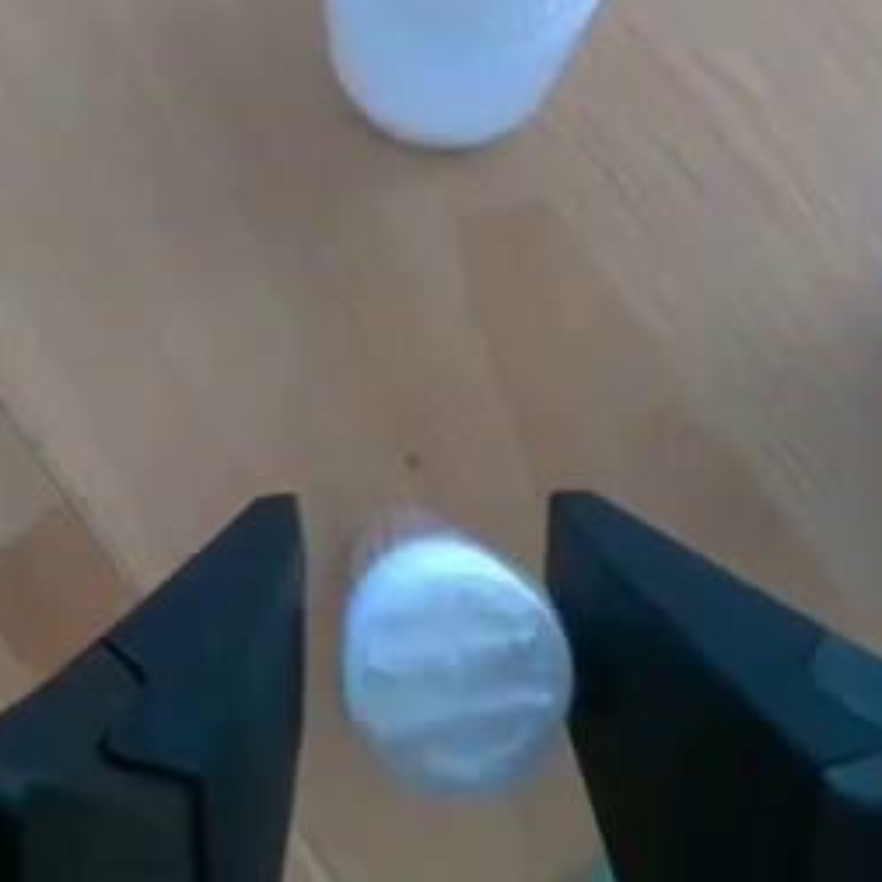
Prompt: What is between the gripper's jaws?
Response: A whitish object with a round top is between the jaws.

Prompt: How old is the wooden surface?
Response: Can't tell from the photo.

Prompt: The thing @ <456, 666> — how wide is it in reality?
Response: 1.7 cm wide.

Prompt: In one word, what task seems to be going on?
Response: Grasping

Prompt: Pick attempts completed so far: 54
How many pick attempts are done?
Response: 54 pick attempts

